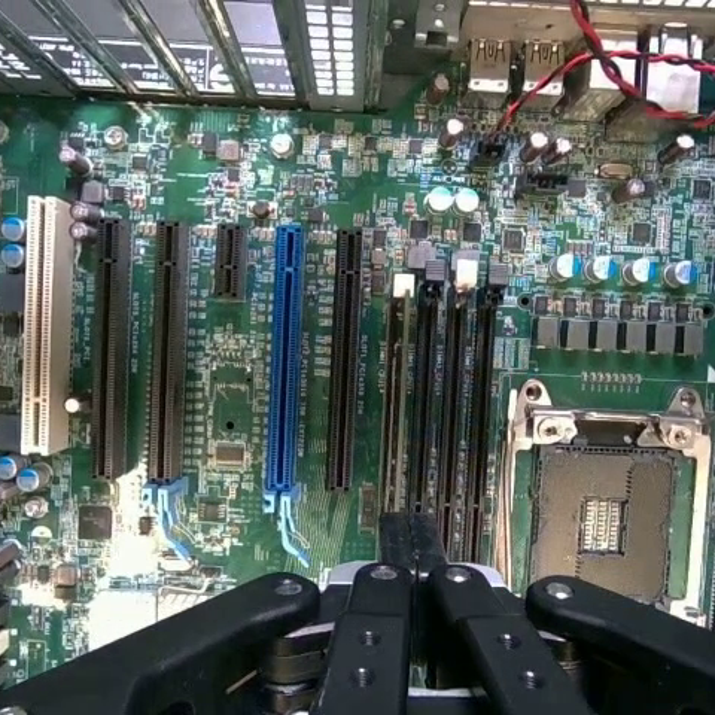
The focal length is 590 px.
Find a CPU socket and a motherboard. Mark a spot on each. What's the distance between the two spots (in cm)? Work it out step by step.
CPU socket: at (607, 514), depth ≈ 20.9 cm
Motherboard: at (332, 178), depth ≈ 20.4 cm
Offset across the image ≈ 15.4 cm
Depth offset = 20.9 - 20.4 = 0.5 cm
Straight-line distance = √(offset across the image² + depth offset²) = √(15.4² + 0.5²) = 15.4 cm
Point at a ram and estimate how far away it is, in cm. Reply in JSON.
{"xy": [398, 425], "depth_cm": 20.5}
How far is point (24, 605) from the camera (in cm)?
20.8
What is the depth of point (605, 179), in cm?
20.5
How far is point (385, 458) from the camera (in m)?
0.207
